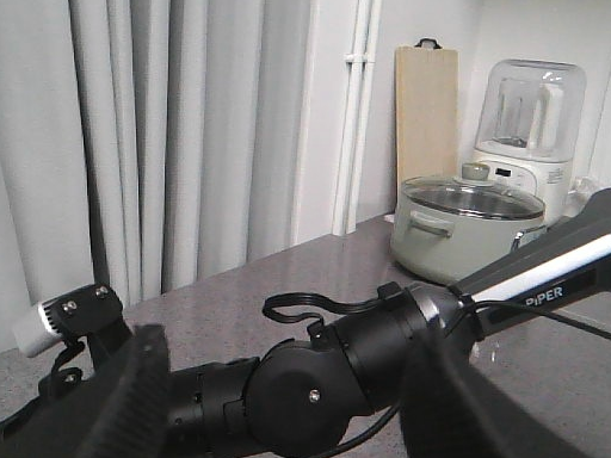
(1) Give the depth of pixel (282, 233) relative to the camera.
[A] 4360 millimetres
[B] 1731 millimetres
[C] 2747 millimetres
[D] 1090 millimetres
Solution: D
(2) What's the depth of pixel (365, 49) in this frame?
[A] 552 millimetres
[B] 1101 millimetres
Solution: B
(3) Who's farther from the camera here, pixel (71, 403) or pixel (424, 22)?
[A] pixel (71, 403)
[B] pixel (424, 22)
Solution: B
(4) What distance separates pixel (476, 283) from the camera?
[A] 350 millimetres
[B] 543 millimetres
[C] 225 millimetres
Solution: A
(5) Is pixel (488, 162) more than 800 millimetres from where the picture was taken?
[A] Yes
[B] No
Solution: A
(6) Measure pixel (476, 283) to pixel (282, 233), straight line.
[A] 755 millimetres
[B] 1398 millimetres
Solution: A
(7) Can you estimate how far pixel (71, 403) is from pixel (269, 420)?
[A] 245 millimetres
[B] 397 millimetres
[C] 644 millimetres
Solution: A
